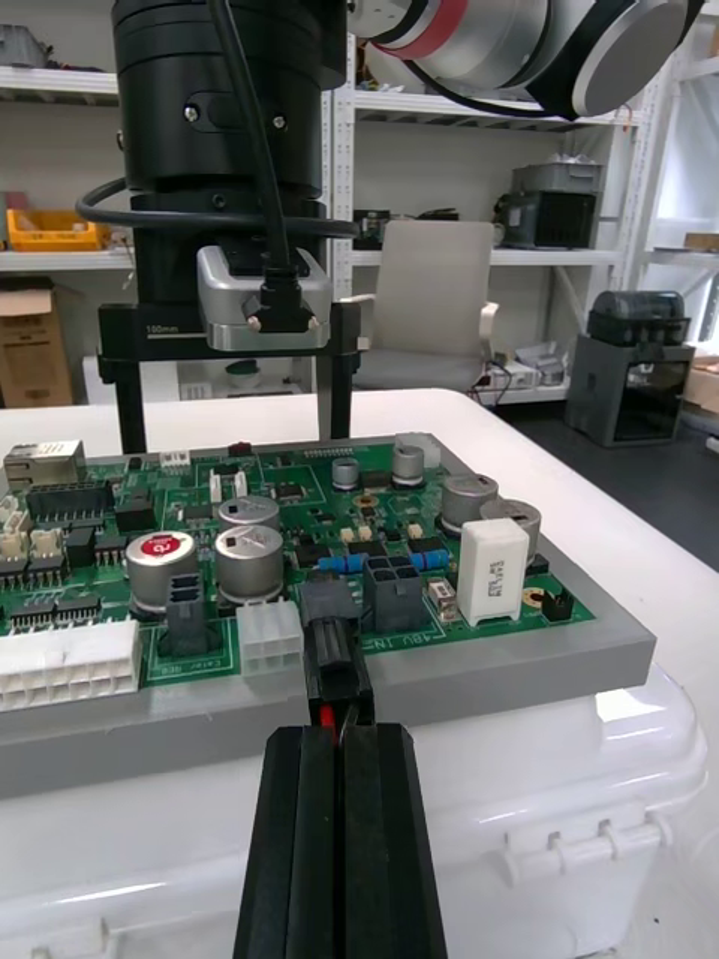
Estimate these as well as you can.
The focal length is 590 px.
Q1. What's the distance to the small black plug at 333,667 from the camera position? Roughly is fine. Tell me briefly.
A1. I'd estimate 12 centimeters.

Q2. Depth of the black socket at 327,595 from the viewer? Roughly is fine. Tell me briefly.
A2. That's 14 centimeters.

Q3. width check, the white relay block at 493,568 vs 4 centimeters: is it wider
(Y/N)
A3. N

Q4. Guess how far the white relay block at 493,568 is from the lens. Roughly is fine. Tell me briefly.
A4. About 14 centimeters.

